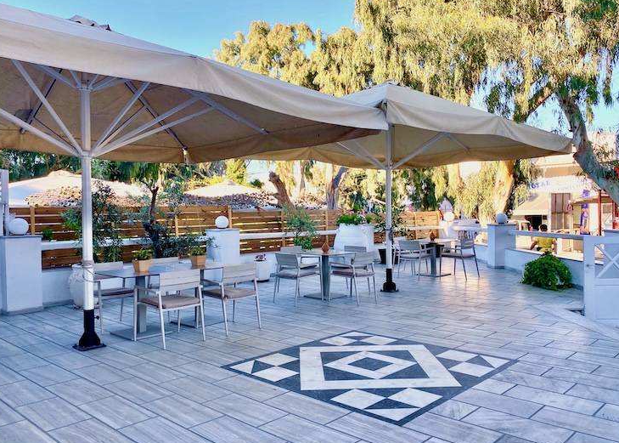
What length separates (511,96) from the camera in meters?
9.10

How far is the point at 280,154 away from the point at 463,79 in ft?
15.6

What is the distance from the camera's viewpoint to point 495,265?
32.5 ft

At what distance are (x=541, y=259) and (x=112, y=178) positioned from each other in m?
12.1

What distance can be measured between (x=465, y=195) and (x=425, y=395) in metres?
9.47

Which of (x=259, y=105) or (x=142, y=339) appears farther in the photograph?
(x=142, y=339)

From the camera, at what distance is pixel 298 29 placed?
17.6 meters

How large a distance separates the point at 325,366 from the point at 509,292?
426cm

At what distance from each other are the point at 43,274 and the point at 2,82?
316cm

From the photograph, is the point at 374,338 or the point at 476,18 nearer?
the point at 374,338

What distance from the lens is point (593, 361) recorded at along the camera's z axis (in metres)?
3.82

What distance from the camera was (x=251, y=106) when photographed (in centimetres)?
490

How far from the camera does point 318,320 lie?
550cm

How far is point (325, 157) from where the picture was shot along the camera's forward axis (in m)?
7.88

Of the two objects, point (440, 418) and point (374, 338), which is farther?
point (374, 338)

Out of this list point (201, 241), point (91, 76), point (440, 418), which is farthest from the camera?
point (201, 241)

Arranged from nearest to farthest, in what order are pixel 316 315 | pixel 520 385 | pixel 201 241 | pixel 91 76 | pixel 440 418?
pixel 440 418 → pixel 520 385 → pixel 91 76 → pixel 316 315 → pixel 201 241

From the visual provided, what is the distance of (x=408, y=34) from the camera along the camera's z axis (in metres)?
10.3

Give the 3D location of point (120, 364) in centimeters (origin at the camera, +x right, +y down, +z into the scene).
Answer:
(-149, 112, 395)

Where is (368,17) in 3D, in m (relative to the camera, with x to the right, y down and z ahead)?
(1.45, -4.96, 12.12)

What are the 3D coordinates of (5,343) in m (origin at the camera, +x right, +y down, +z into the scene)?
(-2.85, 1.15, 4.70)

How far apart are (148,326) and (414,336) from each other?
2803 millimetres

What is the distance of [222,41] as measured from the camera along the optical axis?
19.9 meters
